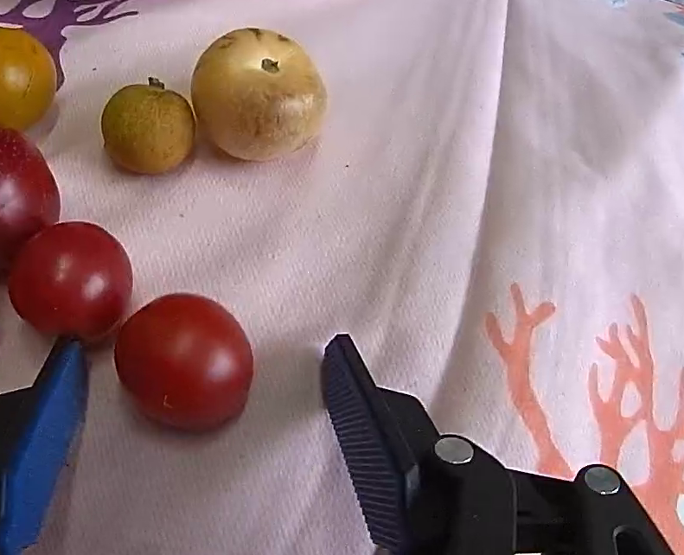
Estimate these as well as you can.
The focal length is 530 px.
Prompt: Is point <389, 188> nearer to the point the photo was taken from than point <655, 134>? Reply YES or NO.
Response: YES

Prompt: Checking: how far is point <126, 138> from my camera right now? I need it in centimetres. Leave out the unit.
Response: 13.7

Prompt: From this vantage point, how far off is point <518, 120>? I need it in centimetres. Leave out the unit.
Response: 18.8

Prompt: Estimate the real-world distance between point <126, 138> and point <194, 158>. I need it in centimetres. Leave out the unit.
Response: 2.4

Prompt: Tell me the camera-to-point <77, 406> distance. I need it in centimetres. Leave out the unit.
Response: 10.5

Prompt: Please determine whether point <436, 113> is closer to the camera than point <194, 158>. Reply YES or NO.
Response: NO

